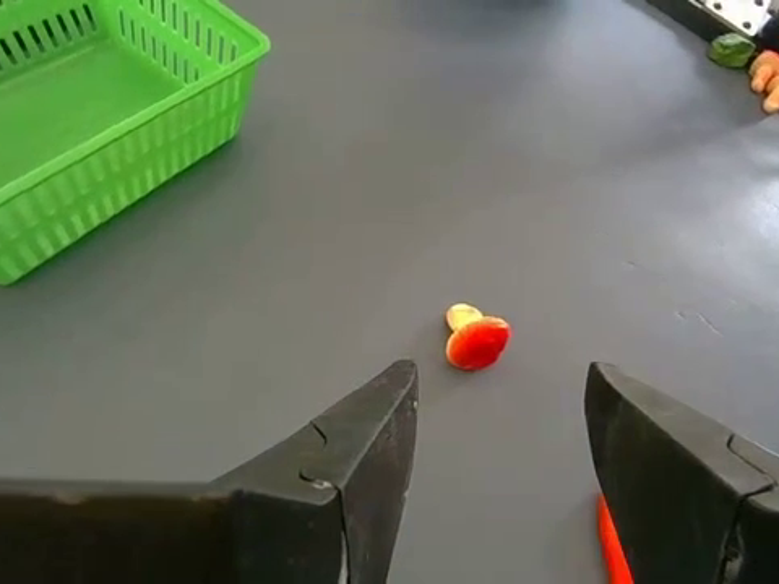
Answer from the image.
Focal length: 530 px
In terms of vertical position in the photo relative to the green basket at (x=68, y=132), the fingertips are further down.
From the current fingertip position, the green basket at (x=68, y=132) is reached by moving 7.2 inches left, 1.8 inches up and 6.1 inches forward.
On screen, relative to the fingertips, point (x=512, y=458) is lower.
